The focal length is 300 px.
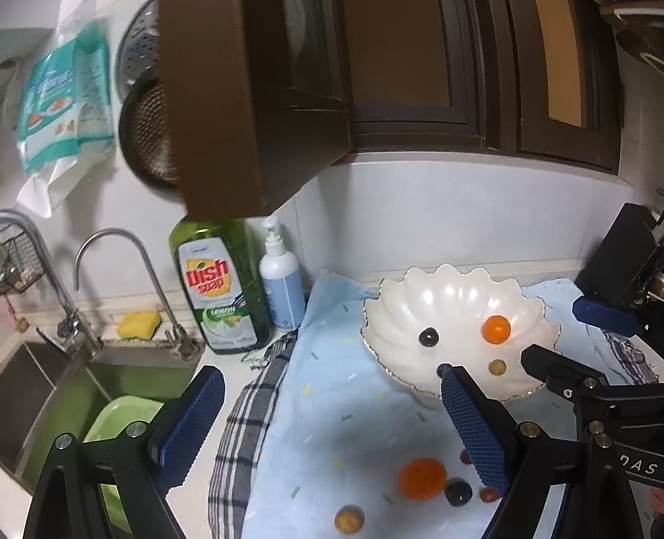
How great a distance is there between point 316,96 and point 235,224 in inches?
7.72

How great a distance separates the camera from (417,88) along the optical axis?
479 mm

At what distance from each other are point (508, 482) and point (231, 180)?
0.170 m

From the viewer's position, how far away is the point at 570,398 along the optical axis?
9.4 cm

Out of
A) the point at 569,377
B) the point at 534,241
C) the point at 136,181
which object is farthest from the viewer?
the point at 534,241

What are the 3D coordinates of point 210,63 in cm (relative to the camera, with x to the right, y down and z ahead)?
(-6.1, -10.6, 11.3)

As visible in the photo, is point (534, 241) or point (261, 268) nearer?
point (261, 268)

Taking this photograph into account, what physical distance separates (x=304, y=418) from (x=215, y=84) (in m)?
0.337

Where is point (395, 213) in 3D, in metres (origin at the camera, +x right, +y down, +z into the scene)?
(0.099, -0.088, 0.447)

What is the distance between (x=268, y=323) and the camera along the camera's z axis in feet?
1.463

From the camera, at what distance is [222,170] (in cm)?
14.2

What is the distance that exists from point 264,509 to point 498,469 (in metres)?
0.268

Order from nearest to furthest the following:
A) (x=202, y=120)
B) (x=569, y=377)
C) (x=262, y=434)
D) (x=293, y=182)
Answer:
1. (x=569, y=377)
2. (x=202, y=120)
3. (x=293, y=182)
4. (x=262, y=434)

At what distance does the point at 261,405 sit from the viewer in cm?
33.6

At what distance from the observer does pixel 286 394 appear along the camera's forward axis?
13.75 inches

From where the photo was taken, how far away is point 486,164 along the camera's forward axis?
1.320ft

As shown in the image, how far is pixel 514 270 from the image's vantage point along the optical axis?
487 millimetres

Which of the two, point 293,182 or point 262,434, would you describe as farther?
point 262,434

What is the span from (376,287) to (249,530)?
0.402m

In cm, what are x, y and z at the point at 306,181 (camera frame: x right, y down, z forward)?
(-1.9, -6.5, 21.0)

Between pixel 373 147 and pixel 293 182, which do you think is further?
pixel 373 147

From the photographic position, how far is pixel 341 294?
0.485 m

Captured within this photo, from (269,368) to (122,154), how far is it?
0.409m
